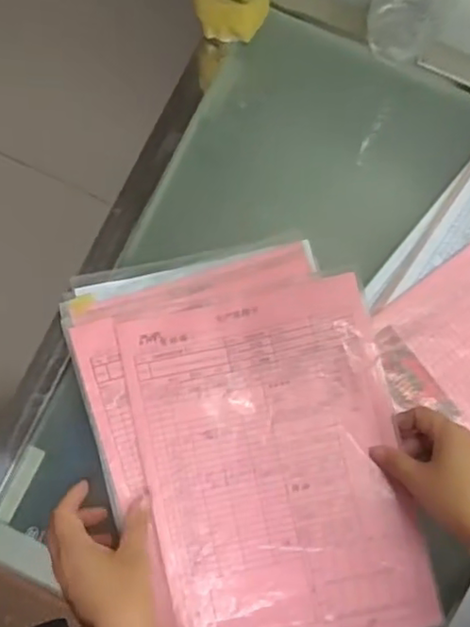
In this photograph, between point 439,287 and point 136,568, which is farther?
point 439,287

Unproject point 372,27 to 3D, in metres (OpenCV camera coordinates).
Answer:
(0.126, -0.256, 0.613)

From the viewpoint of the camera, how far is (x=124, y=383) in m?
0.522

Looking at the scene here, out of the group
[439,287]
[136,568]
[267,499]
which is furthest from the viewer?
[439,287]

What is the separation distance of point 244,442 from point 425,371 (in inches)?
6.68

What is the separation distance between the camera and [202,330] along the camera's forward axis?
1.771 ft

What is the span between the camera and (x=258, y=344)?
53.7cm

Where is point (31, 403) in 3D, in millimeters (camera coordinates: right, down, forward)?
(-181, 82, 538)

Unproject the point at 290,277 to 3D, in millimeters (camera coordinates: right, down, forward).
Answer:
(48, -28, 549)

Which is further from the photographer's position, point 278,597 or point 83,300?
point 83,300

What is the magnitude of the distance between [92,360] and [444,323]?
30.9cm

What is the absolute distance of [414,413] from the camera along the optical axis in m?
0.495

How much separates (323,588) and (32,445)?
10.96 inches

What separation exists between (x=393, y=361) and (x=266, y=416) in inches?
4.85

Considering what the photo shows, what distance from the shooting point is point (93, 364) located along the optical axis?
20.69 inches

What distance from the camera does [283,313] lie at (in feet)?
1.774

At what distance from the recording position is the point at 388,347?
21.58 inches

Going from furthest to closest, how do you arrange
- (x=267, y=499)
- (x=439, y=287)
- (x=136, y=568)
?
(x=439, y=287) > (x=267, y=499) > (x=136, y=568)

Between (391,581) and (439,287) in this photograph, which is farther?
(439,287)

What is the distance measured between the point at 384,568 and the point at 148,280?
316 mm

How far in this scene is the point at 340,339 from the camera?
52.9 cm

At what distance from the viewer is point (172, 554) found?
1.606ft

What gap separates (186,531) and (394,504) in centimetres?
17.4
